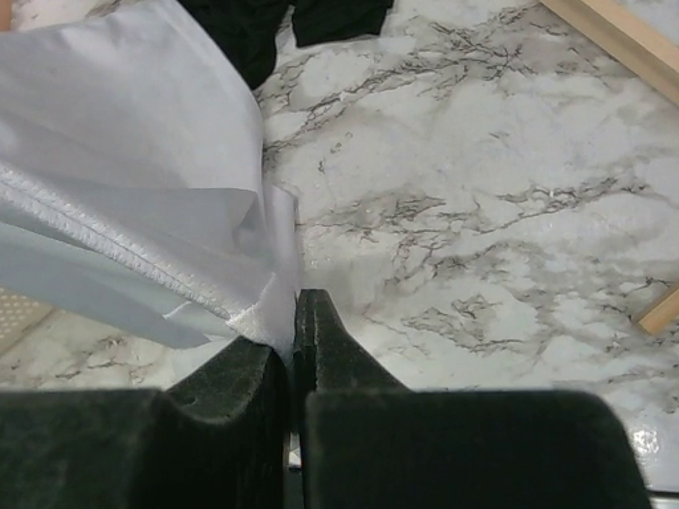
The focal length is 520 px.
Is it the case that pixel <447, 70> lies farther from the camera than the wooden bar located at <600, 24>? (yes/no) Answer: Yes
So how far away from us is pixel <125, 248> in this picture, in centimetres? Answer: 11.7 centimetres
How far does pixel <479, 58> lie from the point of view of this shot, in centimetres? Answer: 42.1 centimetres
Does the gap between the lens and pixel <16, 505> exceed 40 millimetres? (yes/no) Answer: No
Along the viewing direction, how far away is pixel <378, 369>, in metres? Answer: 0.088 metres
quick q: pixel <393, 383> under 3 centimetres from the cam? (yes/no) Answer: No
